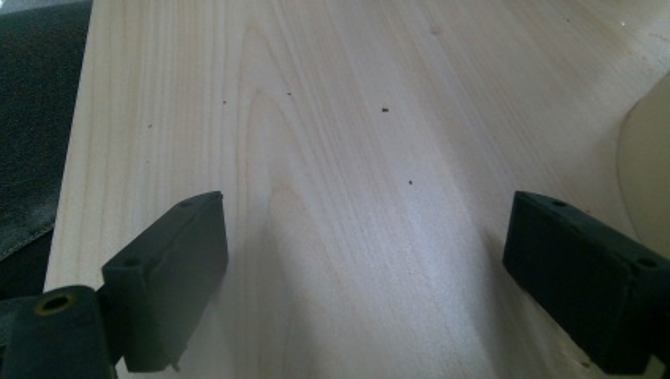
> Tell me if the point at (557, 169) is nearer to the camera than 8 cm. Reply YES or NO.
NO
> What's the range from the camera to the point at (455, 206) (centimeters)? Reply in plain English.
Along the camera's viewing axis, the point at (455, 206) is 10.9 cm out.
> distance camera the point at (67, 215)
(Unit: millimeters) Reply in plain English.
The estimated depth of the point at (67, 215) from the camera is 109 mm.
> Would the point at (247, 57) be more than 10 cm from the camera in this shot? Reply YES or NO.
YES
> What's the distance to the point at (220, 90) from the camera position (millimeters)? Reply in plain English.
The point at (220, 90) sits 135 mm from the camera.
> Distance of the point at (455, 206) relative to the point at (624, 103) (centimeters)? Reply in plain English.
distance from the point at (624, 103) to the point at (455, 206) is roughly 8.4 cm
